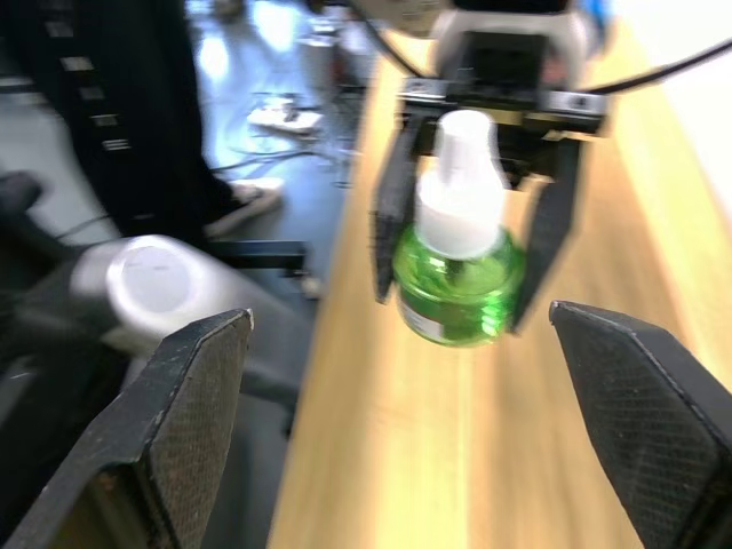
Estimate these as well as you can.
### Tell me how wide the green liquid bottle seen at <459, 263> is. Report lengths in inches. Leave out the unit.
1.3

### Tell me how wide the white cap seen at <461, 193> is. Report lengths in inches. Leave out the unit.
0.9

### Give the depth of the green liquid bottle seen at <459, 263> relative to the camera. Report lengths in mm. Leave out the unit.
134

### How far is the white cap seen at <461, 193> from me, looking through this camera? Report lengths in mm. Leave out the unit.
118

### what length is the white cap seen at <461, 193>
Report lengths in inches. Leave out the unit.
1.6

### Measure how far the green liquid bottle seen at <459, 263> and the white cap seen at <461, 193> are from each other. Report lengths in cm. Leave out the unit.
2.4

